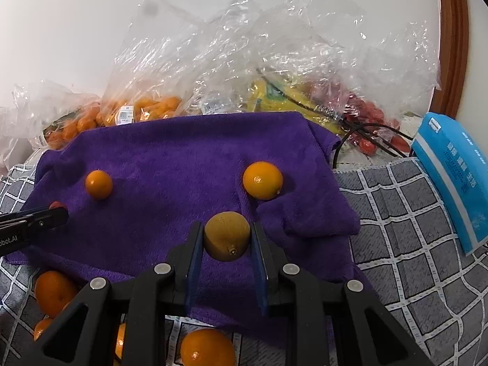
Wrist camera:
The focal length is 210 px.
| object width the small round orange fruit at (262, 180) | 3.5 centimeters |
| the dull yellow-green round citrus fruit at (227, 236) distance from lens | 10.6 centimeters |
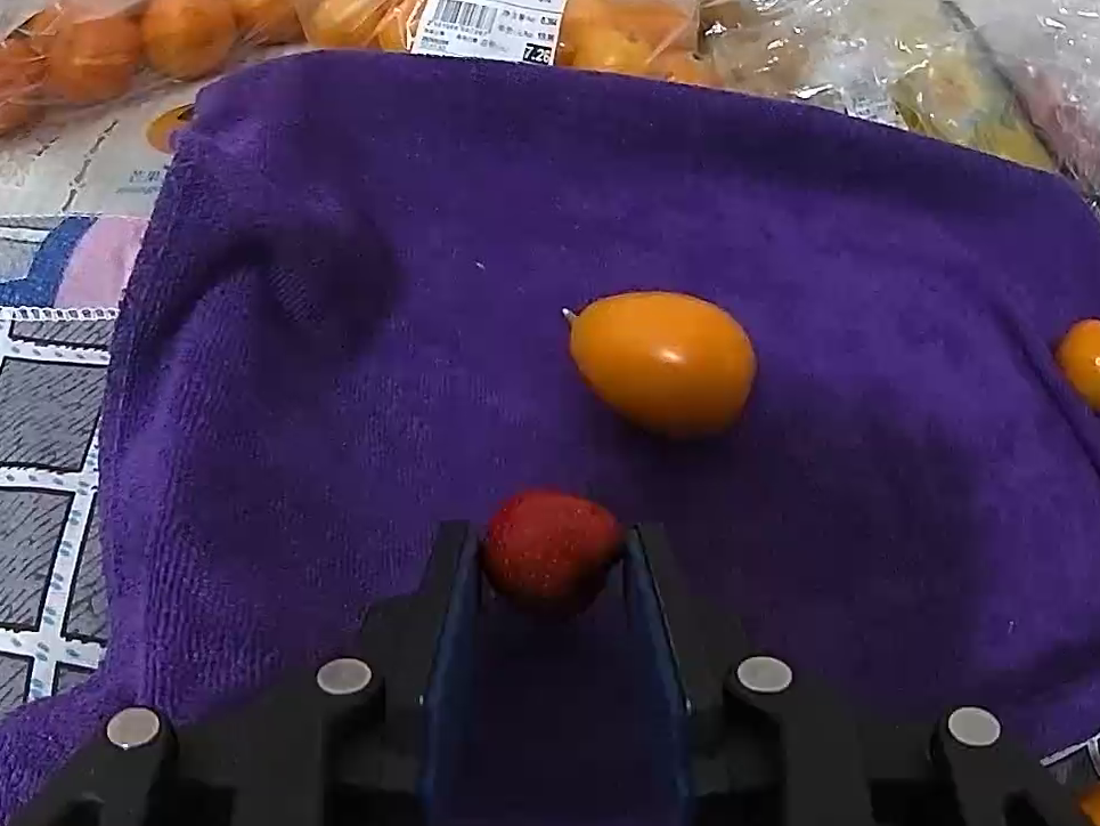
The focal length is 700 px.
| object width the oval orange fruit at (665, 362) | 4.1 centimeters |
| the small red strawberry-like fruit at (551, 547) distance from lens | 11.2 centimeters |
